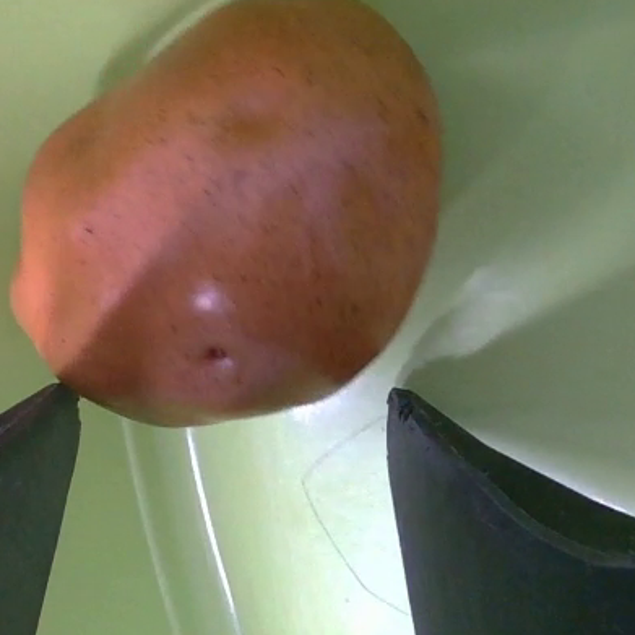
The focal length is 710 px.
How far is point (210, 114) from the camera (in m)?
0.10
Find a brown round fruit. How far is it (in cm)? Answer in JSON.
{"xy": [231, 187], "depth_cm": 10.1}
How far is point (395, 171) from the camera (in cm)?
10.6
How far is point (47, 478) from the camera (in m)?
0.13
